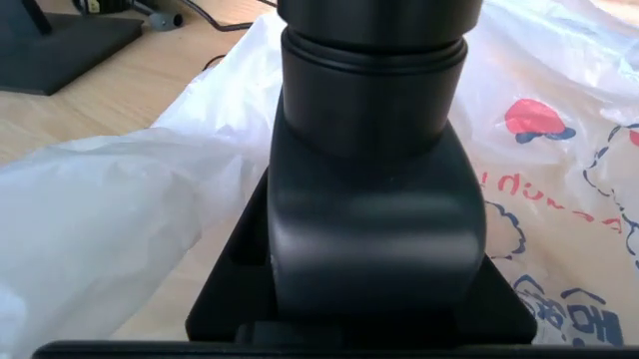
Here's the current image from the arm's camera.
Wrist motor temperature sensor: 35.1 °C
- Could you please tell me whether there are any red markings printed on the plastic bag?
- Yes, the bag has red markings printed on it.
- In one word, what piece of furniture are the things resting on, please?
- Table
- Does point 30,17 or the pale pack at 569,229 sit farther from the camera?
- That's point 30,17.
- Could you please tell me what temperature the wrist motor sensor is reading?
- 35.1 °C
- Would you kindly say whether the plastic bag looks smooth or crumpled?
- Crumpled and spread out
